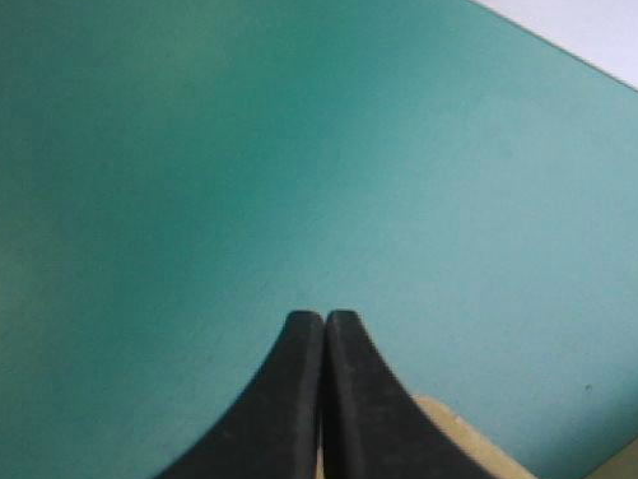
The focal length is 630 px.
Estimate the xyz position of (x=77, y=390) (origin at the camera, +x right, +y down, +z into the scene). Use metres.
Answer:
(-0.144, 0.089, 0.385)

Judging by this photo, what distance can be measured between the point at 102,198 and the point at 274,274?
128 millimetres

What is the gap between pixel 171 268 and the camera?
1.339ft

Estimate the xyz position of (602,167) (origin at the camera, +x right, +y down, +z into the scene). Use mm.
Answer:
(195, -50, 433)

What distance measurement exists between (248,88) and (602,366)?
295 millimetres

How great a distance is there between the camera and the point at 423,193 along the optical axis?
42.6cm

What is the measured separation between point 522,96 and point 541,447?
23.4 cm

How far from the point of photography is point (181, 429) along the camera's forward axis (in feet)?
1.248

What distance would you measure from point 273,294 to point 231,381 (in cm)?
5.8

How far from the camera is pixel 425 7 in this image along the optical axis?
471 millimetres

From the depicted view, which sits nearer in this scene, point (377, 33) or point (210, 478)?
point (210, 478)

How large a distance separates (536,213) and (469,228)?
47 mm

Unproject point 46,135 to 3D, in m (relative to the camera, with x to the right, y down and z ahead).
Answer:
(-0.190, -0.072, 0.435)

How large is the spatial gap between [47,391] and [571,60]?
1.370ft

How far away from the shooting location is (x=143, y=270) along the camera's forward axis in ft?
1.337

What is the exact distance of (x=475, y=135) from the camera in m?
0.439

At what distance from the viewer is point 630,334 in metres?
0.400

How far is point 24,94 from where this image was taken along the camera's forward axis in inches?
17.50

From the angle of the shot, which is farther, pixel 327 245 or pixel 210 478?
pixel 327 245

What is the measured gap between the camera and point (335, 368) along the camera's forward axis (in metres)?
0.097
